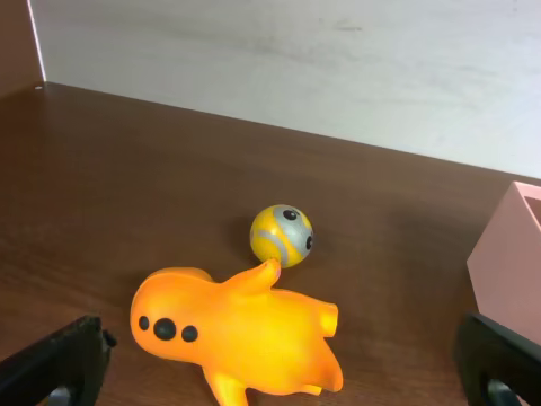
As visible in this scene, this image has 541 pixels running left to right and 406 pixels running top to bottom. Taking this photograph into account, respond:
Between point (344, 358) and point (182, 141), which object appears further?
point (182, 141)

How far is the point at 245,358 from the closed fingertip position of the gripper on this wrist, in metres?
0.14

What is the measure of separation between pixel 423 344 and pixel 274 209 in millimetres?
167

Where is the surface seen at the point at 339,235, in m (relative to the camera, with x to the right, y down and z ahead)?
(0.077, 0.035, 0.401)

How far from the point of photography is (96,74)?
0.65 meters

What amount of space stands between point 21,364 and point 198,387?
0.20 meters

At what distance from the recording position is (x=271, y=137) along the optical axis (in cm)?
58.8

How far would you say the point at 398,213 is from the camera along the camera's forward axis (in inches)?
17.66

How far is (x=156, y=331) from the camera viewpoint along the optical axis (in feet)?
0.72

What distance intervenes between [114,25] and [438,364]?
0.65m

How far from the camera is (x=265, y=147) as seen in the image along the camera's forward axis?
0.56m

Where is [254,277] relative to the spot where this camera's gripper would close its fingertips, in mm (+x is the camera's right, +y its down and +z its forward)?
(-13, 13, 135)

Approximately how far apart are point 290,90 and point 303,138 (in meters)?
0.08

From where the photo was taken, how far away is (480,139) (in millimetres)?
563

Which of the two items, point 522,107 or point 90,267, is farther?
point 522,107

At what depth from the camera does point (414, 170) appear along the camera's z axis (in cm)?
55.1

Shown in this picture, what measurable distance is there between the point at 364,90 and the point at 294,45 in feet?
0.42

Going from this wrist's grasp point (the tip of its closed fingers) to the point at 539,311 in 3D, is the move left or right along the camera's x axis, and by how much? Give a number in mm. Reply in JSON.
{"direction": "right", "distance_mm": 181}

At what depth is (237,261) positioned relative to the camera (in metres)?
0.35

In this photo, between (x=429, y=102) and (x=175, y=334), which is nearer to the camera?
(x=175, y=334)

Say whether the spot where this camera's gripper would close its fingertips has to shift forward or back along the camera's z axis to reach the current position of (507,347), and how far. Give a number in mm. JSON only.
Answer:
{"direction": "back", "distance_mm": 23}

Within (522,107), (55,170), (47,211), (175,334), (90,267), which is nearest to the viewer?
(175,334)

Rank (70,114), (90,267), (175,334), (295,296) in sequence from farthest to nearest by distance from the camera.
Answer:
(70,114)
(90,267)
(295,296)
(175,334)

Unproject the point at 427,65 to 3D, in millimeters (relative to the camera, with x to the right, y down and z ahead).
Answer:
(230, -200, 523)

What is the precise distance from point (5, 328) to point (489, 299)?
387 mm

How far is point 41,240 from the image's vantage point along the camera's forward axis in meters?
0.34

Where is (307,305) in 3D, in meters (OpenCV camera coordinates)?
(0.024, 0.067, 0.238)
